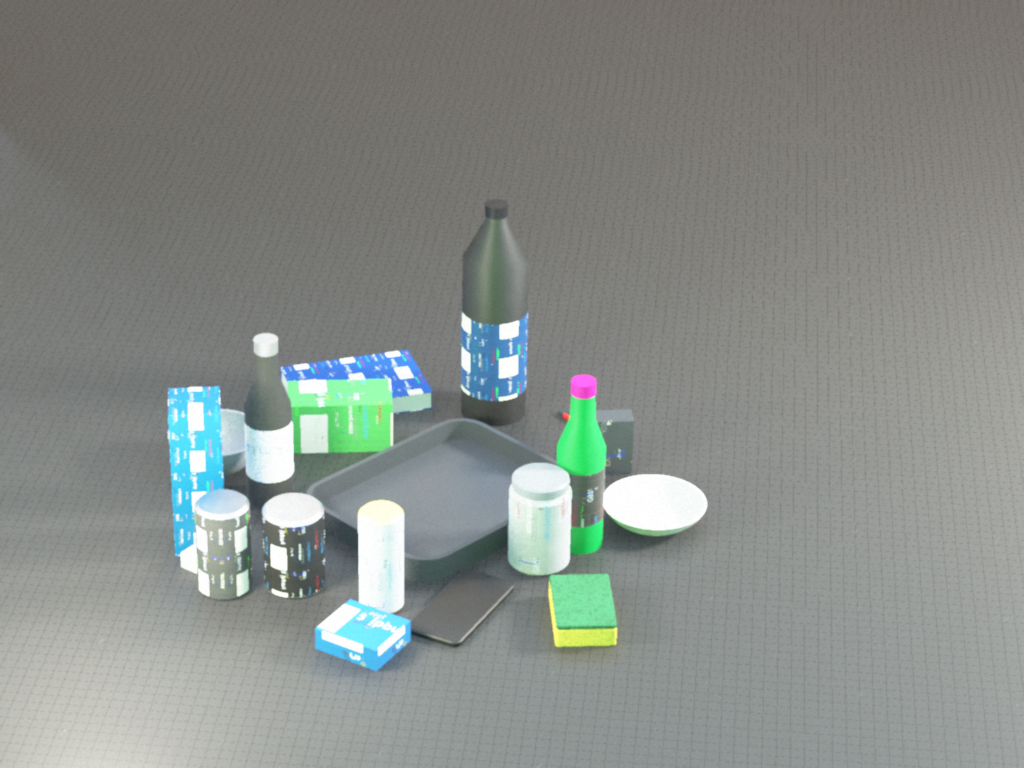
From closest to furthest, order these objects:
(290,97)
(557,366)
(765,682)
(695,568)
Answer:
1. (765,682)
2. (695,568)
3. (557,366)
4. (290,97)

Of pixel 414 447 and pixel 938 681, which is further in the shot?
pixel 414 447

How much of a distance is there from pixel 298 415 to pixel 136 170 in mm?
945

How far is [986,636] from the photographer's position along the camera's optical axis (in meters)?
3.211

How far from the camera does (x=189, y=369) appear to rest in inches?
147.75

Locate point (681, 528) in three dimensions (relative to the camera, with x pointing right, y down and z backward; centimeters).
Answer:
(21.2, 18.1, -336.5)

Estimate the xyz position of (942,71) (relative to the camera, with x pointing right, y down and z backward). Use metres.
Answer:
(0.760, -0.552, -4.751)

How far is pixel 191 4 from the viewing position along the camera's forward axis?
4.971 m

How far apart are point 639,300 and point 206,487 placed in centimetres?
91.0

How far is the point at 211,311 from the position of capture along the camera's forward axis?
3.906 meters

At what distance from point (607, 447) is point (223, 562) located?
22.23 inches

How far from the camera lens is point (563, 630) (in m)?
3.165

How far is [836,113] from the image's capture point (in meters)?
4.579

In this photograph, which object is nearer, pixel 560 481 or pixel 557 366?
pixel 560 481

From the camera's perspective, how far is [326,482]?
3.438m

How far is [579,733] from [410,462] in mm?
621

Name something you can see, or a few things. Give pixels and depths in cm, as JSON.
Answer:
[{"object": "can", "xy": [223, 544], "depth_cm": 320.6}, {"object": "bottle", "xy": [584, 467], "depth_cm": 329.2}]

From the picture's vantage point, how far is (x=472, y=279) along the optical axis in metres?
3.534
